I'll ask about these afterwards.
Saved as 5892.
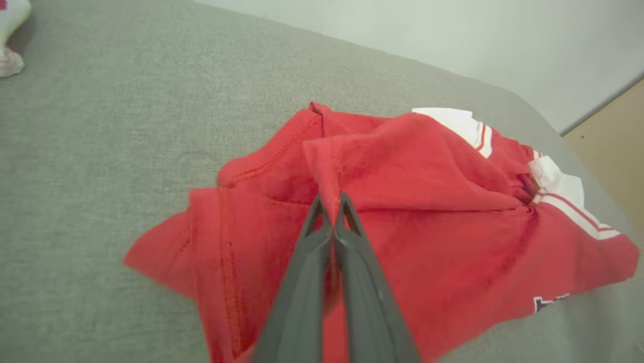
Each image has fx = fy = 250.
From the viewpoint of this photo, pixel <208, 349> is 106 millimeters away.
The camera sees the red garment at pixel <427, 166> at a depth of 174 millimeters.
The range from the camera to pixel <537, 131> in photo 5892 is 442 millimeters.
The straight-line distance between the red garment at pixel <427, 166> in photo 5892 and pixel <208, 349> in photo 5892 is 169 millimeters.
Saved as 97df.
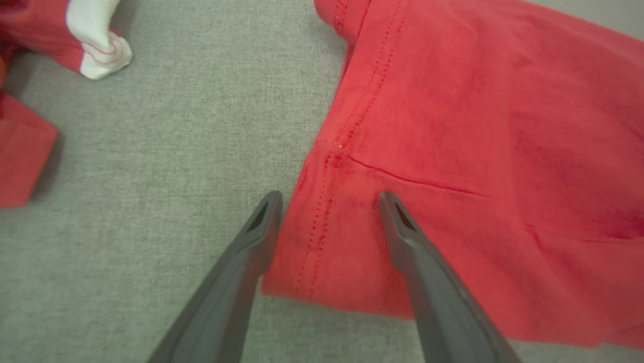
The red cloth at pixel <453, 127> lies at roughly 118 millimeters from the camera.
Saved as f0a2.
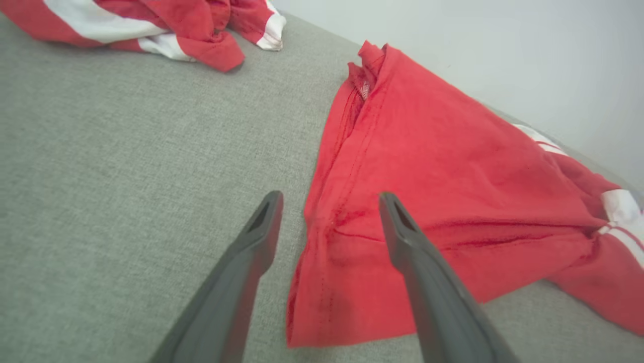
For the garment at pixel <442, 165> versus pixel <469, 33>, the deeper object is pixel <469, 33>.
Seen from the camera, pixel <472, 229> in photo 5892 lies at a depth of 181 millimeters.
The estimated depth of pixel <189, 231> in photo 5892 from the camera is 116 millimeters.
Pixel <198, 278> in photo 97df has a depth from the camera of 93 millimeters.
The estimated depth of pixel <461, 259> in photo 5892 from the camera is 169 millimeters.
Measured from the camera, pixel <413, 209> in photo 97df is 107 millimeters away.
